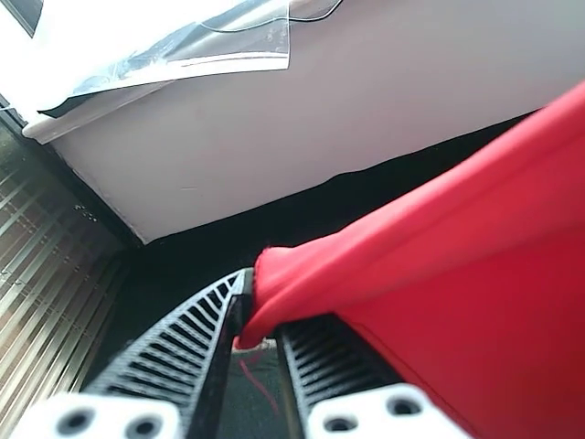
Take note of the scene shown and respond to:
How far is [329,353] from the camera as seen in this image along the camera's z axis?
9.5cm

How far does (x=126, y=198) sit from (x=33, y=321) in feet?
0.812

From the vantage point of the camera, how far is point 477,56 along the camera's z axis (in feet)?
1.791

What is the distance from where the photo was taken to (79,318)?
65.0 cm

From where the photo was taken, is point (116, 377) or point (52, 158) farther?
point (52, 158)

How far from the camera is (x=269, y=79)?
1.924 feet

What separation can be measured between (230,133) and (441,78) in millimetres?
311

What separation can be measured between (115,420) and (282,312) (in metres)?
0.049

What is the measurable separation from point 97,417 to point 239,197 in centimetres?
65.6

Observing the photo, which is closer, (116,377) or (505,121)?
(116,377)

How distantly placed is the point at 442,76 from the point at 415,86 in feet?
0.120

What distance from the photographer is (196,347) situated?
0.096 meters

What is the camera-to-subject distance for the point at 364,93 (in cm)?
59.1

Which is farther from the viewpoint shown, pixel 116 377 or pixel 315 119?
pixel 315 119

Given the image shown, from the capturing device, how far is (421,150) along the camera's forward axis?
2.100ft

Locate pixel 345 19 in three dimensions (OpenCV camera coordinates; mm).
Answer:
(80, -245, 528)

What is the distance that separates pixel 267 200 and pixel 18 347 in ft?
1.363

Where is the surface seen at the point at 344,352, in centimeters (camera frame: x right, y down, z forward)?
(1.4, 3.2, 9.5)

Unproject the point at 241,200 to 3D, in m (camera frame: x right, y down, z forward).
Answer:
(-0.071, -0.023, 0.726)

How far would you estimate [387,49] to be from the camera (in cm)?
55.0

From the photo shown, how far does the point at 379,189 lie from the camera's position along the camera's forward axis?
615 millimetres
